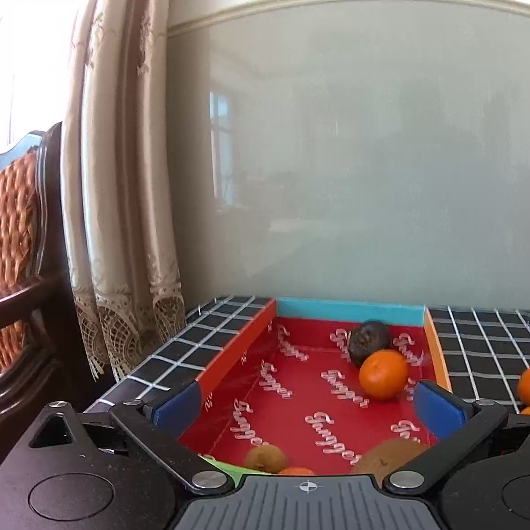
Query: With the tangerine at (384,371) as the goal, is the required motion of the kiwi at (267,459) to the left or to the right in the image?
(A) left
(B) right
Result: B
Query: Toward which side of the frame must the kiwi at (267,459) be moved to get to the dark fruit at (370,337)? Choose left or right.
(A) right
(B) left
Result: A
Query: Measured from the camera, is the dark fruit at (370,337) closer or farther than the kiwi at (267,459)?
(A) farther
(B) closer
Result: A
Query: Is the tangerine at (384,371) more than 0.8 inches in width?
(A) No
(B) Yes
Result: B
Query: Toward the dark fruit at (370,337), does the kiwi at (267,459) need to move up or down in the image?
(A) down
(B) up
Result: B
Query: In the displayed image, does the kiwi at (267,459) lie down or up relative to the tangerine at (384,371)?
(A) up
(B) down
Result: B
